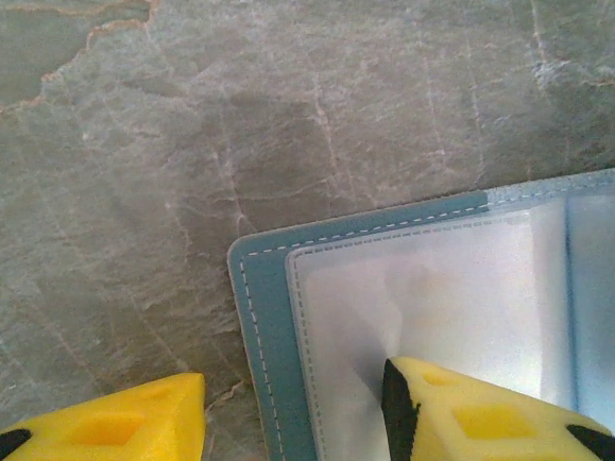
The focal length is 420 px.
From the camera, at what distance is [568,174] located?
0.099 m

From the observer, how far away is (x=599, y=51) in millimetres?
95

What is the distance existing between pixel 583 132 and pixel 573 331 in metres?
0.048

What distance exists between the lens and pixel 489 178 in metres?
0.096

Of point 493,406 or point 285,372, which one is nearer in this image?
point 493,406

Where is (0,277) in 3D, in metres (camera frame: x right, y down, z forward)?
(-0.063, 0.010, 0.082)

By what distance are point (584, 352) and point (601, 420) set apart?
20 millimetres

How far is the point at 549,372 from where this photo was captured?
10.5 centimetres

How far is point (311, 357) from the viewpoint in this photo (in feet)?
0.316

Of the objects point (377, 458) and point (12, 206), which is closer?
point (12, 206)

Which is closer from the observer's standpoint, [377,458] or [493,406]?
[493,406]

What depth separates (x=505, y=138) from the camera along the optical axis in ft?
0.311

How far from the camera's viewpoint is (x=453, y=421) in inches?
2.62

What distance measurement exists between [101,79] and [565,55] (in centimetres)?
9.8

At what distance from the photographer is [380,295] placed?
9.6 cm

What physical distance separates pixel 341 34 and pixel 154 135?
4.3cm

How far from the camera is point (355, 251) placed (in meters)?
0.093

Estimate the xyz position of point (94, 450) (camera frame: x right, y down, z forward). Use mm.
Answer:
(-31, 32, 60)

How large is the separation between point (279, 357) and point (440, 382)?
3.5 cm

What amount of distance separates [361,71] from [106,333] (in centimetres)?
7.7

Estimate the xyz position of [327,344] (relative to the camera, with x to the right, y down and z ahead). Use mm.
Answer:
(5, 26, 96)
